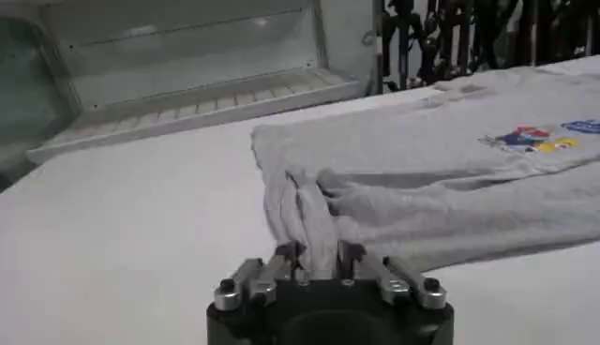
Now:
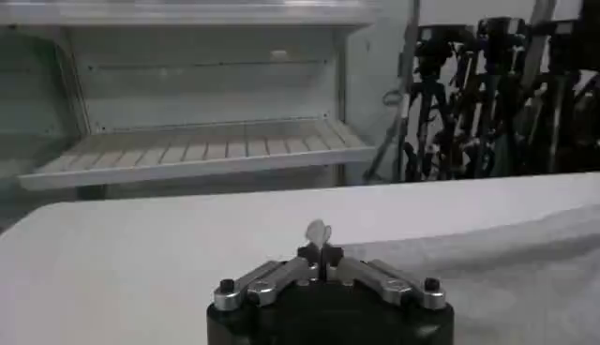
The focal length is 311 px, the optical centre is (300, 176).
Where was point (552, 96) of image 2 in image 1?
[528, 11]
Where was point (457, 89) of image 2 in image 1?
[431, 14]
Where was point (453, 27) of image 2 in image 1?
out of view
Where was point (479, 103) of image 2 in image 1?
[456, 27]
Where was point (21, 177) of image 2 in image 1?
[29, 152]
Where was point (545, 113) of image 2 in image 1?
[522, 30]
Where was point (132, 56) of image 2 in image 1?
[110, 29]
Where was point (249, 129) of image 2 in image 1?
[236, 86]
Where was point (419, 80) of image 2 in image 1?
[394, 13]
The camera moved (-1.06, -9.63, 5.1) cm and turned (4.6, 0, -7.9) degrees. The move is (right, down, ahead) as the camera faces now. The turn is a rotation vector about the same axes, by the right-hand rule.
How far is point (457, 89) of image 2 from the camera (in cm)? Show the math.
Match in image 1: (431, 14)
Lens distortion: small
Corrected for the turn = (431, 14) rotated by (-4.6, 0, 7.9) degrees = (445, 63)
Disparity in y = 63 - 89 = -26 px
Pixels from centre = 63 - 176 = -113 px
Depth = (focal length × move down - pixels from centre × move ahead) / disparity = (311 × (-9.63) - (-113) × 5.1) / (-26) = (-2994.93 - (-576.3)) / (-26) = -2418.63 / (-26) = 93.0 cm
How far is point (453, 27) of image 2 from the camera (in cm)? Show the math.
Match in image 1: out of view, so can't triangulate
Depth by eye ≈ 88.0 cm
